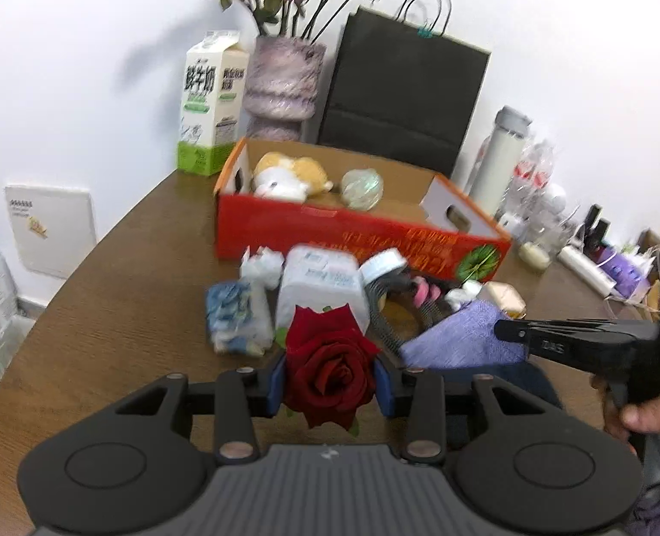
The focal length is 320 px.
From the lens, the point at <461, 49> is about 42 centimetres away.
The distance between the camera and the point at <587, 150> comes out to 61 centimetres.
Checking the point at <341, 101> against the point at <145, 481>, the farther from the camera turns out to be the point at <341, 101>.
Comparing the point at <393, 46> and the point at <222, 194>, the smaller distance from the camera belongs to the point at <222, 194>.
